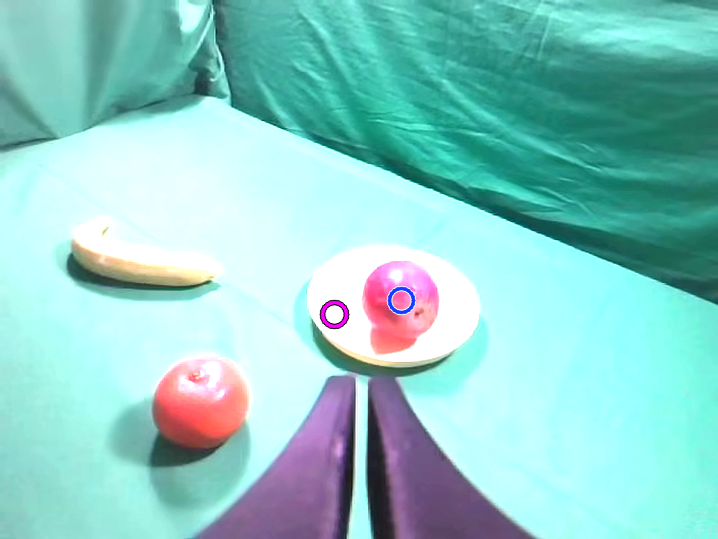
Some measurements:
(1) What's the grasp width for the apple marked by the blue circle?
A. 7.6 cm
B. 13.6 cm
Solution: A
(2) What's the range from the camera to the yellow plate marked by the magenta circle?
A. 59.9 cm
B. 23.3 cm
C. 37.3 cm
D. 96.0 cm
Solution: A
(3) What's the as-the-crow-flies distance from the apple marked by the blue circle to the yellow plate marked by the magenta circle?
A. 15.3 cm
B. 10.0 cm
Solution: B
